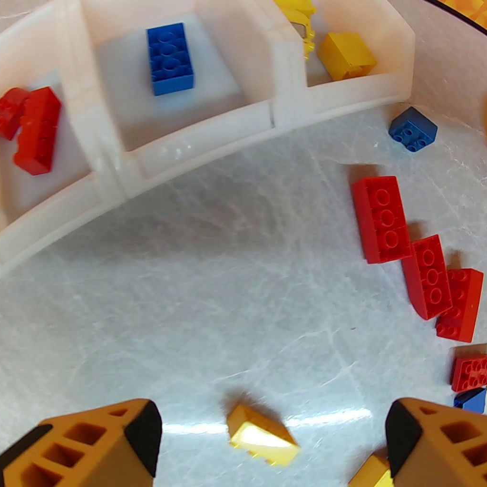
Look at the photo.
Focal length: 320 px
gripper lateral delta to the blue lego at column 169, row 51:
63 millimetres left.
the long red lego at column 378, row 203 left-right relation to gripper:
Right.
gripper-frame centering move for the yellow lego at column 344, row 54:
80 millimetres right / 131 millimetres up.
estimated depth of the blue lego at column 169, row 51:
202 millimetres.
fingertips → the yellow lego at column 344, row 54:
260 millimetres.
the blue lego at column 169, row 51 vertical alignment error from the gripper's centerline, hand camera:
133 millimetres up.
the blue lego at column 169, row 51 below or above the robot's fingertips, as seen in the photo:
Above.
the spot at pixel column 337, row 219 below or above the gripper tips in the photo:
Above.
